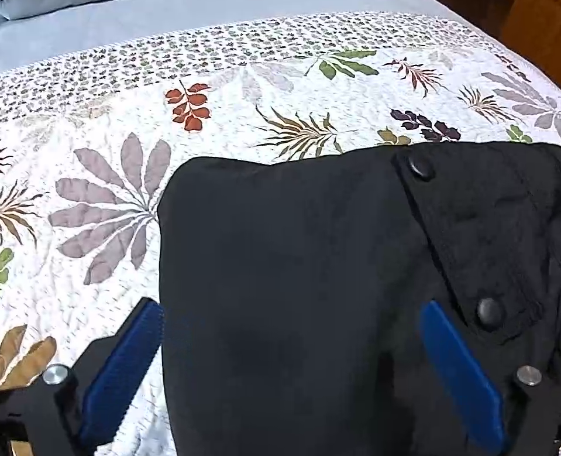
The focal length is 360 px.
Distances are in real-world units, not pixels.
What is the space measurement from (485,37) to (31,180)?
0.922 meters

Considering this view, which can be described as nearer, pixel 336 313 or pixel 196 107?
pixel 336 313

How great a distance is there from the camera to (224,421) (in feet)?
0.469

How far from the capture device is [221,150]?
361mm

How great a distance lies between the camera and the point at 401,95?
17.05 inches

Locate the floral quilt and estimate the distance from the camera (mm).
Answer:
(56, 186), 319 mm

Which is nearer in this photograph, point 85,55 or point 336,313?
point 336,313

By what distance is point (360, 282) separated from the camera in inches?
6.94

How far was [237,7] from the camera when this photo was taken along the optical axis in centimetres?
61.1

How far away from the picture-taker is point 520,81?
510 mm

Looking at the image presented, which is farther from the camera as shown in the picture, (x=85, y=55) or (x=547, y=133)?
(x=85, y=55)

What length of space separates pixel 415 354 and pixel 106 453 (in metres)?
0.185

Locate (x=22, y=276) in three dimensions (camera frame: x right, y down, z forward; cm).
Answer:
(-21.8, 4.4, 24.5)

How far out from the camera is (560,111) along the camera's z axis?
46.1 centimetres

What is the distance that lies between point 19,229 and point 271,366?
10.99 inches

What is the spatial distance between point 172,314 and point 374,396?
0.353ft

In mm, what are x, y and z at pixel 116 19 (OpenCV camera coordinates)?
(-333, -410, 573)

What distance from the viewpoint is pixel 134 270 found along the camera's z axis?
26.7 centimetres
